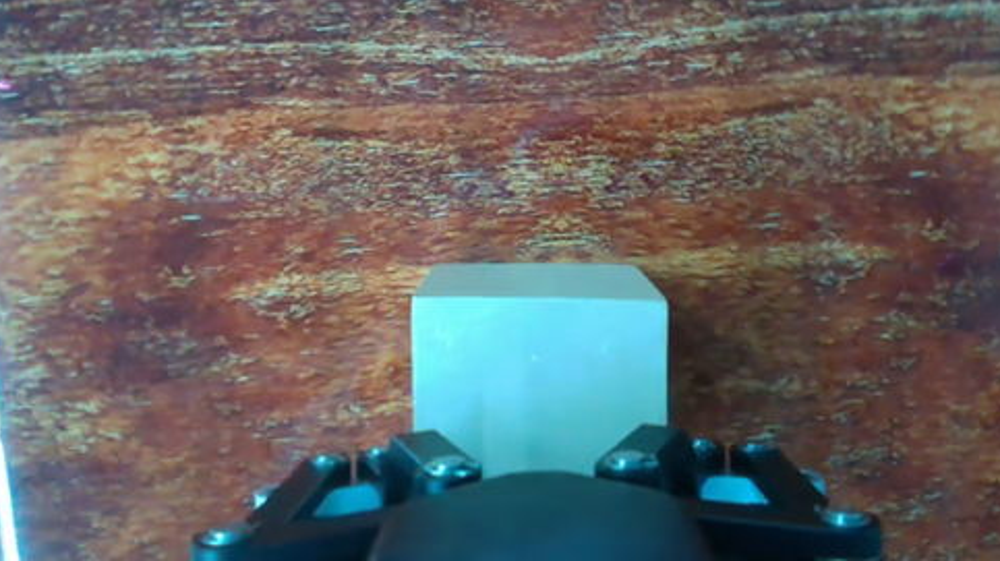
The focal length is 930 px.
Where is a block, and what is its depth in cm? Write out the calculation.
Position in the image: (537, 334)
Endpoints: (413, 370), (665, 370)
Apparent size = 665 − 413 = 252 px
Physical size ≈ 4.8 cm
Depth = focal length × physical size / apparent size = 930 × 4.8 / 252 = 17.7 cm
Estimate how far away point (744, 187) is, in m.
0.272
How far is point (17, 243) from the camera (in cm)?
26.4
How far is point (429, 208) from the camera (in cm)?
26.9
